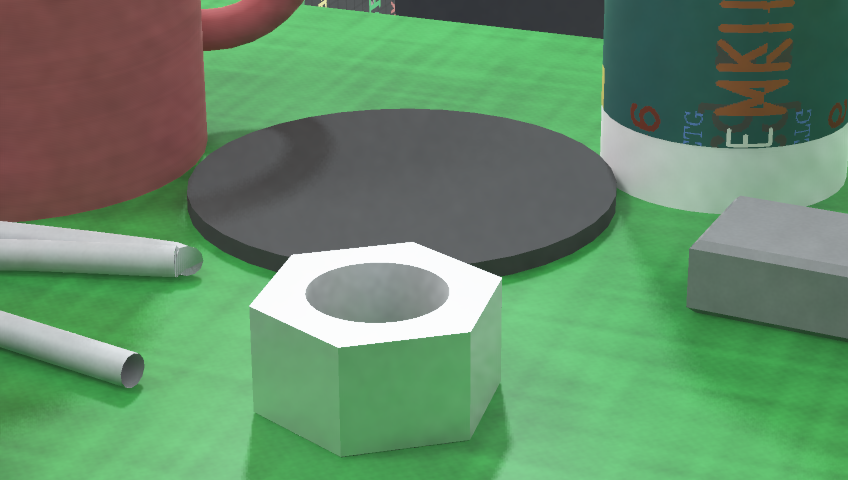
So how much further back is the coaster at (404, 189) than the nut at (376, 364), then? 4.1 in
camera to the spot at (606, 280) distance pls 15.7 in
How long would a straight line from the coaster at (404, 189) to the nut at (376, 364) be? 4.3 in
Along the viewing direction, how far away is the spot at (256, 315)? 13.4 in
